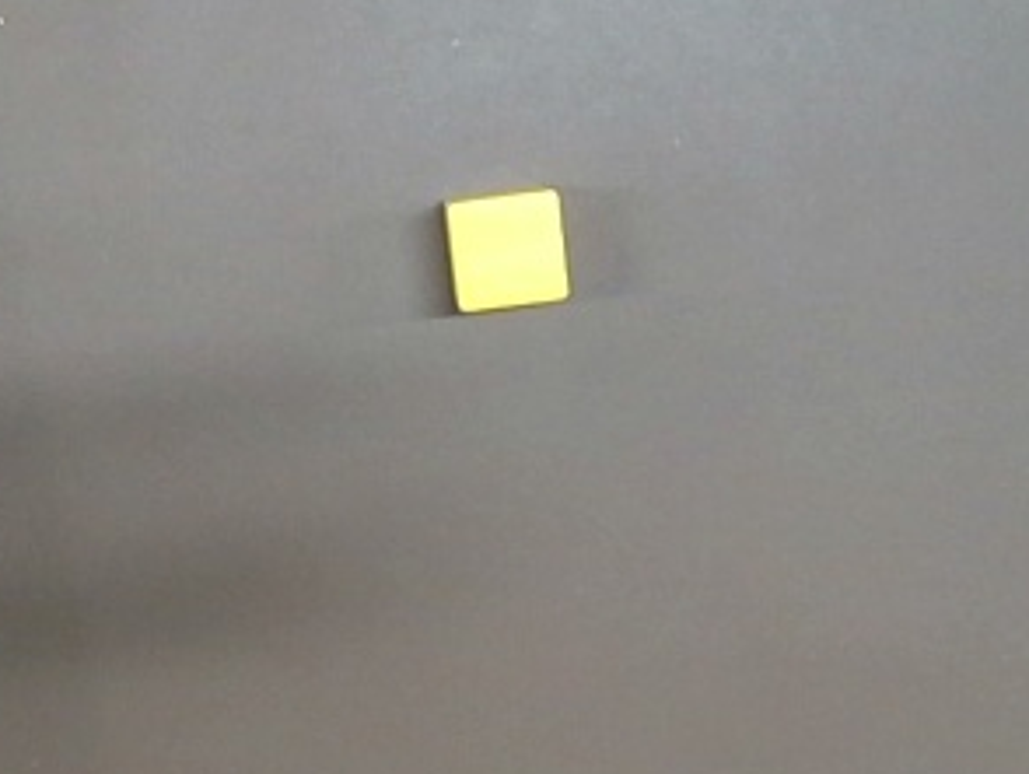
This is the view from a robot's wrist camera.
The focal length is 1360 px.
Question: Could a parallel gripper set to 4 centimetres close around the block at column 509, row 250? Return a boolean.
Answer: False

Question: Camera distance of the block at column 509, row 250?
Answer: 63.1 centimetres from the camera.

